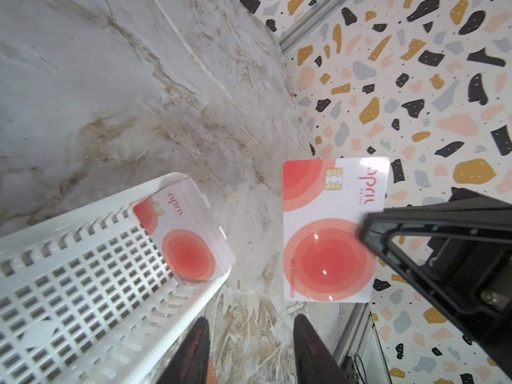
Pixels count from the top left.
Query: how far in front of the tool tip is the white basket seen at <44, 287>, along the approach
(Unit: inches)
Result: approx. 1.8 in
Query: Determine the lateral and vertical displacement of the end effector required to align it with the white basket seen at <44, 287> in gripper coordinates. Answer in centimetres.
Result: left by 13.6 cm, down by 2.2 cm
